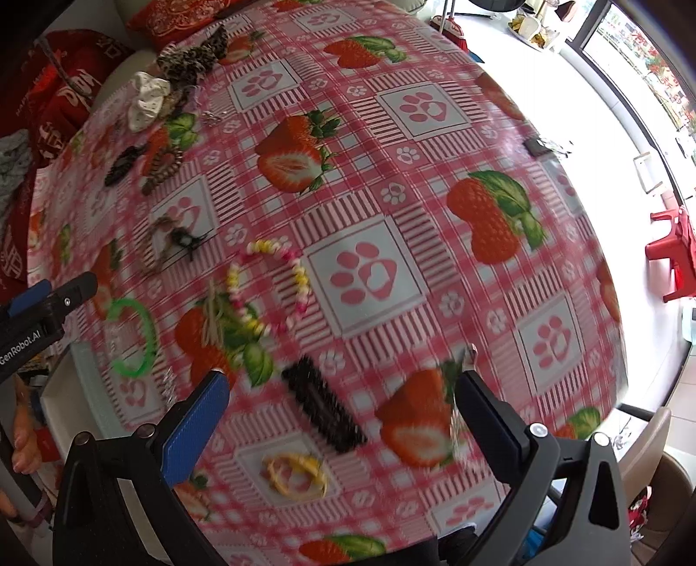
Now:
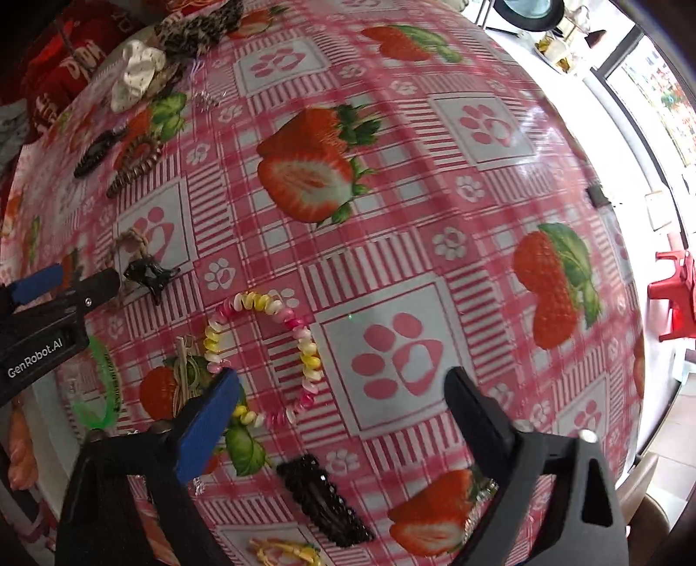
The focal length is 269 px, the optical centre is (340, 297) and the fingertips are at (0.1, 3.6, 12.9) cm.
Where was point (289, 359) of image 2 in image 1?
[287, 283]
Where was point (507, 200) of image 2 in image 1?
[440, 159]
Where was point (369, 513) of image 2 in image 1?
[359, 413]
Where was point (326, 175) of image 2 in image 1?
[304, 161]
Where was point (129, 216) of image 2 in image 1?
[162, 207]
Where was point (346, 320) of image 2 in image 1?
[324, 251]
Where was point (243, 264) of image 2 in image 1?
[252, 225]
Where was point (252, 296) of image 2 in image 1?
[259, 243]
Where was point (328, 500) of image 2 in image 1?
[325, 400]
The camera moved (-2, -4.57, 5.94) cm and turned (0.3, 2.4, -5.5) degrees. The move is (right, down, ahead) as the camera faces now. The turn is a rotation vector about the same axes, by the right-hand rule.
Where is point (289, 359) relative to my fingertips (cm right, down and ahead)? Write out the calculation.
In image 1: (287, 283)
Lens distortion: small
Corrected for the turn = (287, 283) rotated by (-0.3, -2.4, 5.5) degrees = (277, 279)
Parallax in y = 279 - 359 = -80 px
Pixels from centre = 279 - 297 = -18 px
Depth = (focal length * move down - pixels from centre * move ahead) / parallax = (269 * (-4.57) - (-18) * 5.94) / (-80) = (-1229.33 - (-106.92)) / (-80) = -1122.41 / (-80) = 14.0 cm
Right of the camera: about -2.8 cm
Down from the camera: about 3.4 cm
Offset = (right, down, depth) - fingertips = (-2.8, 3.4, 14.0) - (0.1, 3.6, 12.9) = (-2.9, -0.2, 1.1) cm
Between the fingers? maybe
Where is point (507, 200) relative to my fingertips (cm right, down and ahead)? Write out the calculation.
In image 1: (440, 159)
Lens distortion: too large to triangulate
Depth: about 13.9 cm
Right of the camera: about 10.6 cm
Down from the camera: about -6.2 cm
Offset = (right, down, depth) - fingertips = (10.6, -6.2, 13.9) - (0.1, 3.6, 12.9) = (10.5, -9.8, 1.0) cm
Between the fingers? no
